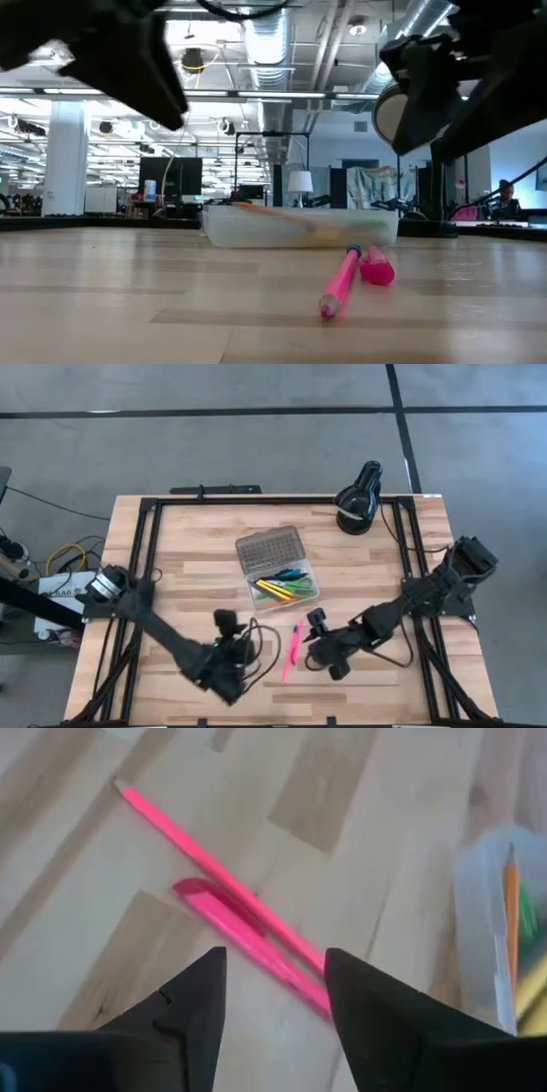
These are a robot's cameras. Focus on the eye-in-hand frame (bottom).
Question: What distance separates the supply box at (533, 937) from the camera? Round it. Tell me briefly.
Answer: Depth: 23 cm.

Question: Determine if the end effector, advanced 3.2 cm along its pointing direction, would still be short of the pink pens at (220, 910).
Answer: yes

Question: How far left/right must the TCP travel to sit in line with the pink pens at (220, 910)? Round it. Tell me briefly.
Answer: Close to 2 cm to the left.

Question: Should the jaws be shifted right to match up with the supply box at (533, 937)?
Answer: yes

